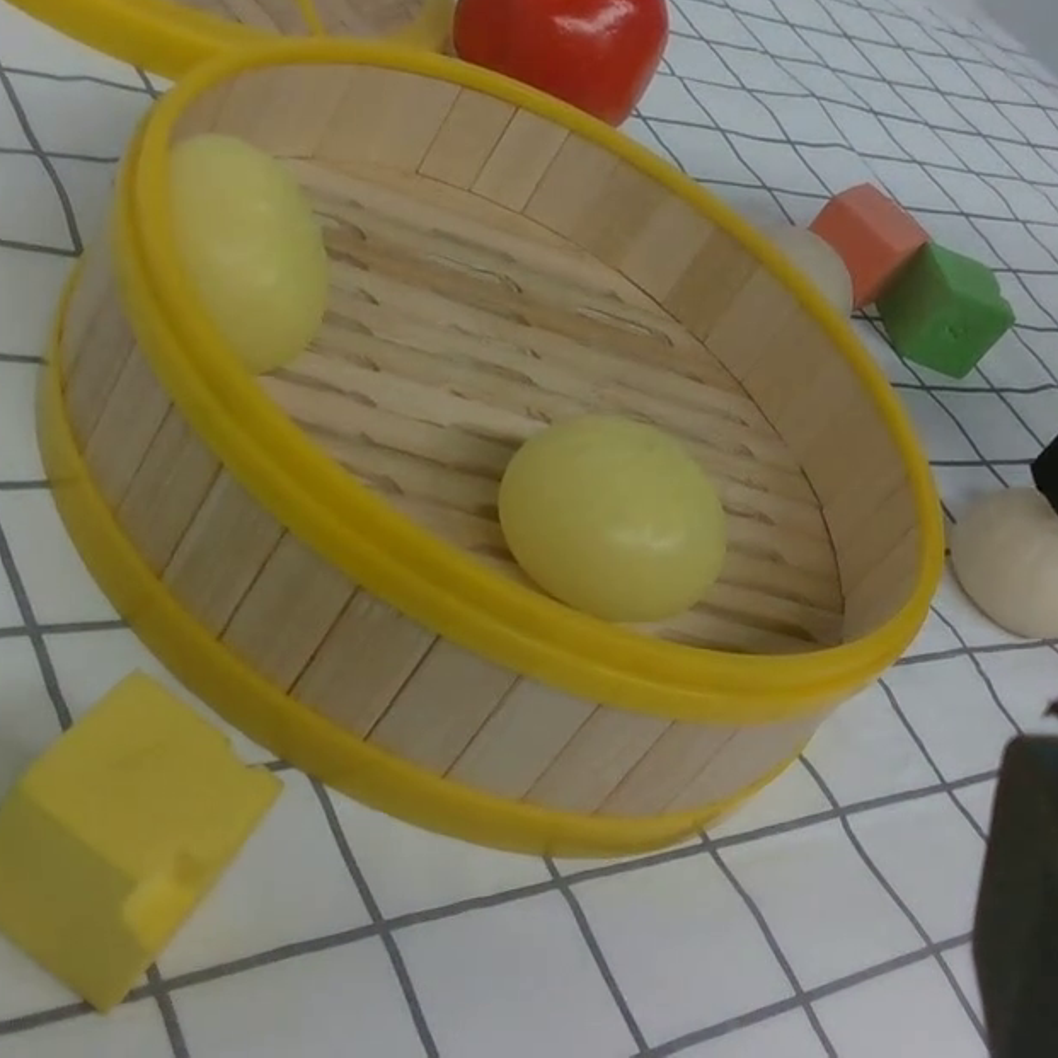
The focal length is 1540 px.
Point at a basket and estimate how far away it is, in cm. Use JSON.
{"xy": [556, 288], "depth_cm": 45.3}
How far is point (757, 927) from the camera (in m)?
0.356
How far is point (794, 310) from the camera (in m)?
0.452
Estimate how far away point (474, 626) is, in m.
0.287
